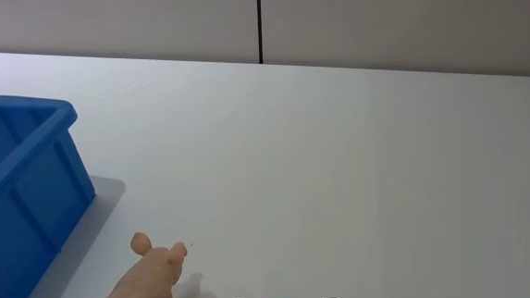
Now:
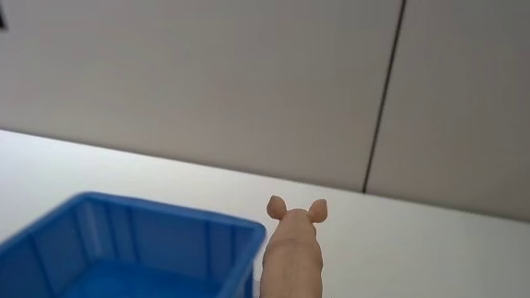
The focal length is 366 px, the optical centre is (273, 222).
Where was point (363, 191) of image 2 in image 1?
[260, 62]
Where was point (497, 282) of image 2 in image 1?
[396, 143]
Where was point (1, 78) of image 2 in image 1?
out of view
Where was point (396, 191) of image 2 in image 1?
[297, 56]
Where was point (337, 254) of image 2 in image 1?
[214, 136]
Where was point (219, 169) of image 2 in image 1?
[88, 59]
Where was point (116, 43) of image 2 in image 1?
out of view
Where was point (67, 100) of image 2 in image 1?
out of view
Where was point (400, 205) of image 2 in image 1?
[300, 73]
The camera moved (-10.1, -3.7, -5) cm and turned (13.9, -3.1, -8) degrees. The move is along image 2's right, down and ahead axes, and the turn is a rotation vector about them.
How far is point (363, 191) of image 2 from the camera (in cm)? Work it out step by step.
Match in image 1: (260, 62)
Lens distortion: small
With the camera's turn undone = (260, 62) rotated by (-13.9, 3.1, 8) degrees = (295, 160)
Shift in x = 295 - 363 = -68 px
Pixels from centre = 295 - 273 = 22 px
Depth = (focal length · move right - pixels from centre · move ahead) / shift = (366 · (-10.1) - 22 · (-5)) / (-68) = (-3696.6 - (-110)) / (-68) = -3586.6 / (-68) = 52.7 cm
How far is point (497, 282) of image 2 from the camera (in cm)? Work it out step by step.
Match in image 1: (396, 143)
Lens distortion: small
With the camera's turn undone = (396, 143) rotated by (-13.9, 3.1, 8) degrees = (420, 251)
Shift in x = 420 - 497 = -77 px
Pixels from centre = 420 - 273 = 147 px
Depth = (focal length · move right - pixels from centre · move ahead) / shift = (366 · (-10.1) - 147 · (-5)) / (-77) = (-3696.6 - (-735)) / (-77) = -2961.6 / (-77) = 38.5 cm
